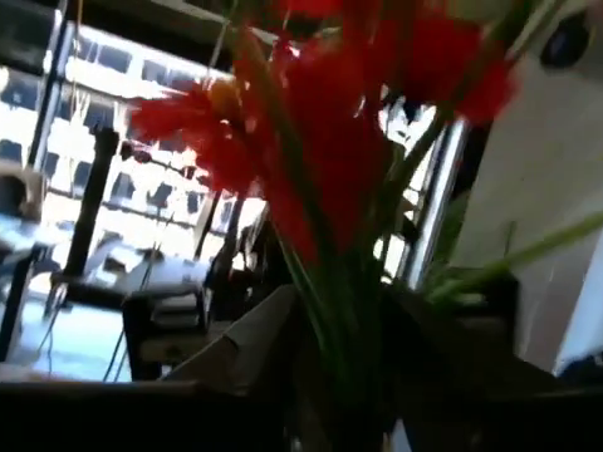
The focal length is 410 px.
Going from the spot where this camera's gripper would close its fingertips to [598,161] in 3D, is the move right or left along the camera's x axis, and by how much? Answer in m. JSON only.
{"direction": "right", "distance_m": 2.292}

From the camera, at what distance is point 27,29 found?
3.051 metres

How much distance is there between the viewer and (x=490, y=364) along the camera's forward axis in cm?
6.2

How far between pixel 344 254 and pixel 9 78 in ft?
12.762

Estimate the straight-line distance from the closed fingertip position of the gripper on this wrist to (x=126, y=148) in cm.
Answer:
112.9

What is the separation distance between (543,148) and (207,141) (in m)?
3.874

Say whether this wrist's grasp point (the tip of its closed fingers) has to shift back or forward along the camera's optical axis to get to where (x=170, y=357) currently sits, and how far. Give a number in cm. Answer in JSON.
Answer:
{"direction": "forward", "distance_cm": 7.8}

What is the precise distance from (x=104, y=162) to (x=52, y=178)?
105.03 inches

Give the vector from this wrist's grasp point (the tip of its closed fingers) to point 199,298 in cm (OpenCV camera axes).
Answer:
(-5.9, 1.4, 8.0)

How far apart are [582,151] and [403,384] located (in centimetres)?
385.0

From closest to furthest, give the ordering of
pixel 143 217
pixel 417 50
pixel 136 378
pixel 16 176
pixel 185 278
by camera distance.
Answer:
1. pixel 417 50
2. pixel 136 378
3. pixel 185 278
4. pixel 16 176
5. pixel 143 217

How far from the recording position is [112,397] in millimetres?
35

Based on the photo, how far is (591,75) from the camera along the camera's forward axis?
3.138 metres

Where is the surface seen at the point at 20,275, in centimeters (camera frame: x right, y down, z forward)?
(-143.5, 25.4, 207.4)

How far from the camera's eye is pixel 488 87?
99 mm

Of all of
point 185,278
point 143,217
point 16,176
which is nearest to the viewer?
point 185,278

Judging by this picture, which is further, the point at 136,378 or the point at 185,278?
the point at 185,278

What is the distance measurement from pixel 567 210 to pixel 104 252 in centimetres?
338.9

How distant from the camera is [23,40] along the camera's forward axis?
3.057 meters

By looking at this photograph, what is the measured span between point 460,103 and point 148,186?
351.8cm

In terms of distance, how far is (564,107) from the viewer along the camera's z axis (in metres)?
3.261

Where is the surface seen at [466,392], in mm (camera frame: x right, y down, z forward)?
(25, 26, 61)

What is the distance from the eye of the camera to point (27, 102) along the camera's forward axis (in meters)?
3.134

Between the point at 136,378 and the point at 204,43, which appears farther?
the point at 204,43

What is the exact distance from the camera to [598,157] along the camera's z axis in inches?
122.10

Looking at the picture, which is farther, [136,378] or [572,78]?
[572,78]

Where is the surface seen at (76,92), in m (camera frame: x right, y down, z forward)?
(-1.778, -1.055, 3.212)
